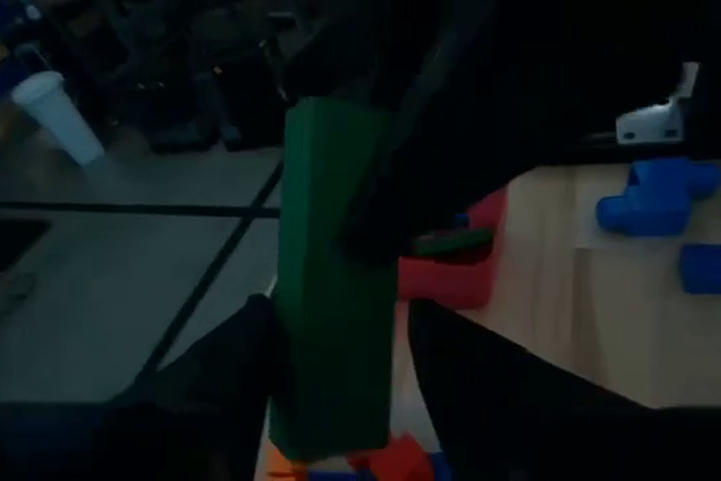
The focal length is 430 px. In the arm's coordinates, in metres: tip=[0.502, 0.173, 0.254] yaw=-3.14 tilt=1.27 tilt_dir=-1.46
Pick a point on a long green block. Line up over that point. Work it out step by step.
Long green block: at (334, 295)
Where the gripper would land: (348, 319)
Gap right in the picture ≈ 0.001 m
Gap up in the picture ≈ -0.006 m (measured in the arm's xy plane; from this camera angle, the point appears above the landing spot)
Picture right, in the arm's axes = (cos(yaw), sin(yaw)) = (cos(-3.14), sin(-3.14)) = (-1.000, -0.002)
Picture up, in the arm's axes = (-sin(yaw), cos(yaw)) = (0.002, -1.000)
Move = gap right × picture right + gap up × picture up = 0.001 × (-1.000, -0.002) + (-0.006) × (0.002, -1.000) = (-0.001, 0.006) m
New position = tip + move = (0.502, 0.173) + (-0.001, 0.006) = (0.501, 0.179) m
Length of the move = √((-0.001)² + 0.006²) = 0.006 m
Lined up already (within 0.02 m)? 0.006 < 0.02, so yes
